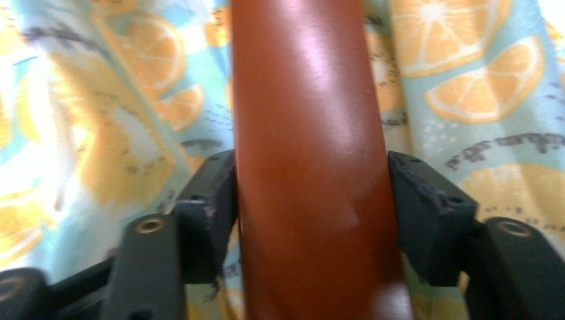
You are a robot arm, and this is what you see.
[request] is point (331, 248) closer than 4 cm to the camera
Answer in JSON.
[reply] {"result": false}
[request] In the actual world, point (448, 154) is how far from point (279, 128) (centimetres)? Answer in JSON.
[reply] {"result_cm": 5.7}
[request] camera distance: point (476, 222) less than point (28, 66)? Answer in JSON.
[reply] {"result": true}
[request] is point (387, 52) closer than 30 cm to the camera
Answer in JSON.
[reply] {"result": true}
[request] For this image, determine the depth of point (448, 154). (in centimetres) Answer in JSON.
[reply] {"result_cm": 9.6}
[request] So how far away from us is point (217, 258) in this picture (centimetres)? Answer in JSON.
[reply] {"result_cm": 7.5}
